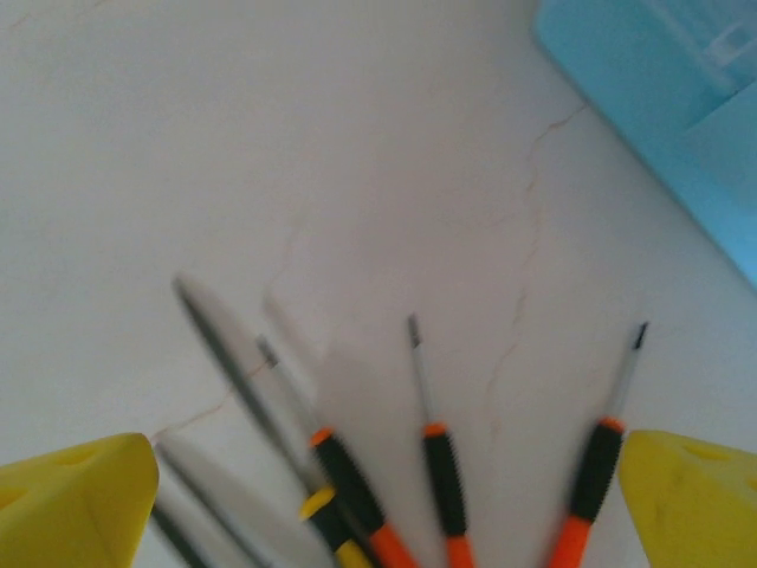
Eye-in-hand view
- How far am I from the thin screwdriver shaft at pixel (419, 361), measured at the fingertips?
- 0.123 m away.
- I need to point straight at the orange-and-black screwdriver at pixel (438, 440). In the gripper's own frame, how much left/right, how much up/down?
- Move 0.023 m right and 0.076 m down.
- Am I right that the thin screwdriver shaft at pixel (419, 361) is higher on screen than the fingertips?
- Yes.
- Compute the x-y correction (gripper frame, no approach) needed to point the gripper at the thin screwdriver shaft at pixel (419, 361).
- It's 0.016 m right and 0.054 m down in the gripper's frame.
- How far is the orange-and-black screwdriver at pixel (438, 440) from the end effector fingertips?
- Estimated at 0.114 m.
